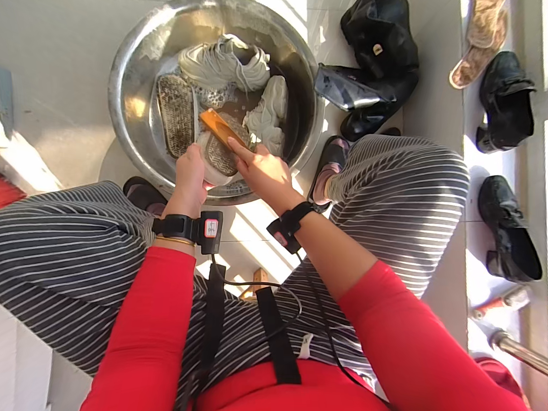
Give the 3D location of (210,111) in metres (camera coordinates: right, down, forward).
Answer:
(-0.130, -0.191, 0.488)

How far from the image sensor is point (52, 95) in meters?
0.775

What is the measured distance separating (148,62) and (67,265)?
726mm

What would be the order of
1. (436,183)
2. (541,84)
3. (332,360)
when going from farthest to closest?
(541,84) > (332,360) > (436,183)

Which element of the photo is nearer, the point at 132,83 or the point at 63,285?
the point at 63,285

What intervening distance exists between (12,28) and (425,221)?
1.262 m

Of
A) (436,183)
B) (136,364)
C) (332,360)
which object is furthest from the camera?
(332,360)

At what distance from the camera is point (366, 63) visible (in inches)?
31.47

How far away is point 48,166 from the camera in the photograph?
76.1cm

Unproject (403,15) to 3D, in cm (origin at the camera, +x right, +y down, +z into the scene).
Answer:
(40.6, -59.9, 75.2)

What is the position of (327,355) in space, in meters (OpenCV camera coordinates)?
(0.080, 0.225, 0.358)

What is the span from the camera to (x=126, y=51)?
2.071 feet

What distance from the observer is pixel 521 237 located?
59.9 cm

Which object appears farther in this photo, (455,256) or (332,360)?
(455,256)

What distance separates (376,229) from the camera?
1.188 feet

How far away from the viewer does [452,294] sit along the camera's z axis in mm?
655

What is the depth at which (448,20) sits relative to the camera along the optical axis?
0.685 meters

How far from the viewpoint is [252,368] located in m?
0.330

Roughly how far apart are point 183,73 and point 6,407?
0.989 meters

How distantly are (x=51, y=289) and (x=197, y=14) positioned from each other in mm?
768

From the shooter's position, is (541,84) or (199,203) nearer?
(199,203)

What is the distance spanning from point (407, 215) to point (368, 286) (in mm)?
115

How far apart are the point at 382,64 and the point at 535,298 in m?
0.771
